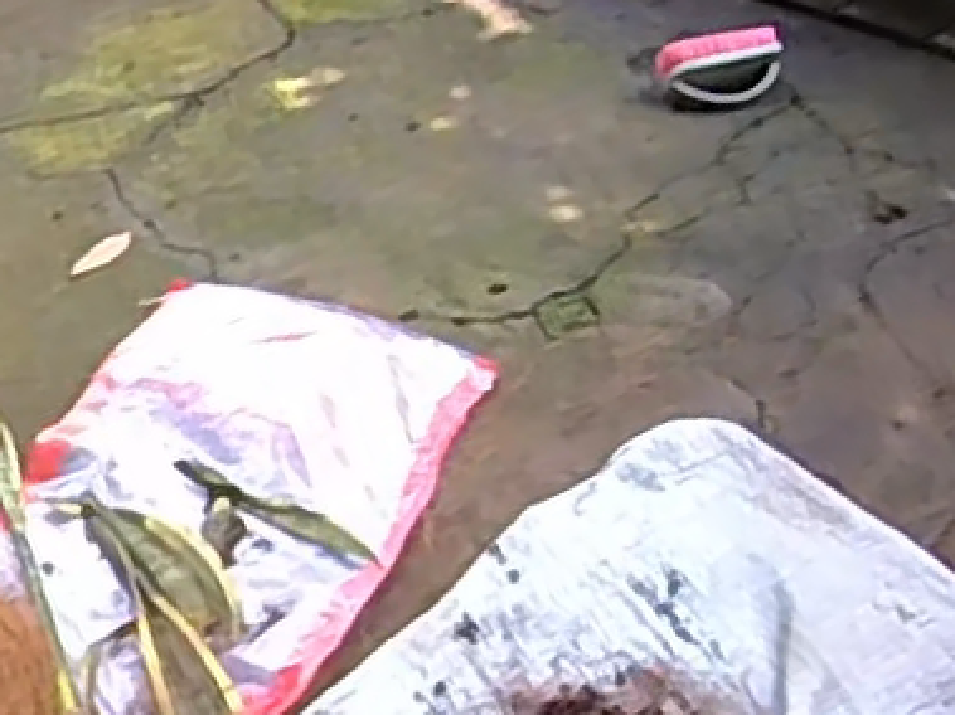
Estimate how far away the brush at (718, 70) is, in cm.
147.7
